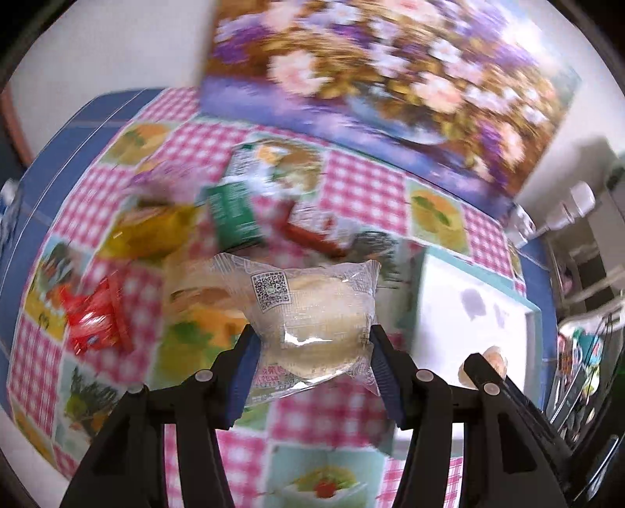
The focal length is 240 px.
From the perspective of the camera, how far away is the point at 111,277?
0.553ft

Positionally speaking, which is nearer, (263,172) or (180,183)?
(180,183)

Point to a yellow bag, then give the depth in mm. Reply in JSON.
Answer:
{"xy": [152, 231], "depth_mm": 187}

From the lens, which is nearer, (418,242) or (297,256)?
(297,256)

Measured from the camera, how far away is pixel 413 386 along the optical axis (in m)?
0.072

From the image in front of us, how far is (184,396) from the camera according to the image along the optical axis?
6.1cm

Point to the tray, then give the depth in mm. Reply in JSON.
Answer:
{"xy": [484, 289], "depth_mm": 288}

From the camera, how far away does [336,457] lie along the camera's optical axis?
0.584 feet

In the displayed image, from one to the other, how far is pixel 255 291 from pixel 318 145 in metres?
0.289

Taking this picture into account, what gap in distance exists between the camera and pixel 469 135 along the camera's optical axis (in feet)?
0.913

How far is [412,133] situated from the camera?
0.305m

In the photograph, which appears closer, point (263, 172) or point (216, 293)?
point (216, 293)

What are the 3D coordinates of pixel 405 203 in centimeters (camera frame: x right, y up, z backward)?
(13.7, 9.5, -32.3)

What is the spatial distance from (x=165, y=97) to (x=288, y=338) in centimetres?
53.4

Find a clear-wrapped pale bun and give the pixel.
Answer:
[313,309]

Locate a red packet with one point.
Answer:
(98, 313)

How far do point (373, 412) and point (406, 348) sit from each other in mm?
73

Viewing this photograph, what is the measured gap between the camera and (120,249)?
0.590 feet

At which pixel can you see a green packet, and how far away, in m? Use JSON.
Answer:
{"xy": [234, 211], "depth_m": 0.228}

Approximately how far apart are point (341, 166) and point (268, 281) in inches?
10.11

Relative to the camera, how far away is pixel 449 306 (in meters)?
0.267

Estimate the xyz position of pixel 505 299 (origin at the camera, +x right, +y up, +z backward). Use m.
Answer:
(0.314, -0.049, -0.292)
